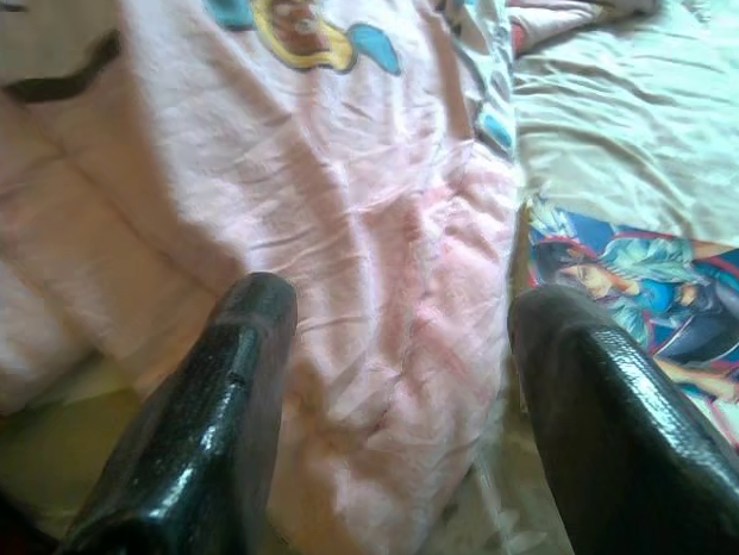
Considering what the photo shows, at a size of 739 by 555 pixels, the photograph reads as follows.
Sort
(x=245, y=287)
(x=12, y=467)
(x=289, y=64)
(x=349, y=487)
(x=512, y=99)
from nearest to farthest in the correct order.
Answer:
1. (x=245, y=287)
2. (x=349, y=487)
3. (x=12, y=467)
4. (x=289, y=64)
5. (x=512, y=99)

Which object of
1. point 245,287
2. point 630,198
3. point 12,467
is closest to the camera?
point 245,287

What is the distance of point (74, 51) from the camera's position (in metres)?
0.24

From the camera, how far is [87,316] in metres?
0.22

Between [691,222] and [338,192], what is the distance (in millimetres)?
305

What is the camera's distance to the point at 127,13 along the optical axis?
231 millimetres

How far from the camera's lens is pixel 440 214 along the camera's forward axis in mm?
301

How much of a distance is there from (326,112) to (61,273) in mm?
178

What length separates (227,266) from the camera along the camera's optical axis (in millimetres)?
231

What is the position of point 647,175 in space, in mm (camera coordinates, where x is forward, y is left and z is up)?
(416, -242, 89)

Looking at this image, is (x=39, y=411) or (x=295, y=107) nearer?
(x=39, y=411)

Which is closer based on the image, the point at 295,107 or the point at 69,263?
the point at 69,263

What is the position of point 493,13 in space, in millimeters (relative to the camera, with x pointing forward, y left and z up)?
(423, -109, 234)

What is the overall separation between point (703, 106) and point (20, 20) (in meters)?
0.61

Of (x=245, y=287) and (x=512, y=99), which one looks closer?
(x=245, y=287)

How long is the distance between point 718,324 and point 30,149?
41.4 centimetres

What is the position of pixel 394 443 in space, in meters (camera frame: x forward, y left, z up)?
(0.222, -0.011, -0.077)

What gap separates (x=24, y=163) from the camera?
241 mm

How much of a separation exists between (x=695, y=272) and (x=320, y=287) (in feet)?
0.88

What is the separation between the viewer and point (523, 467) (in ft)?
0.83

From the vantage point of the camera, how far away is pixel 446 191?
31.8 centimetres

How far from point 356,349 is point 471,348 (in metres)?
0.06

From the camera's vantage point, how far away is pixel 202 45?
252mm
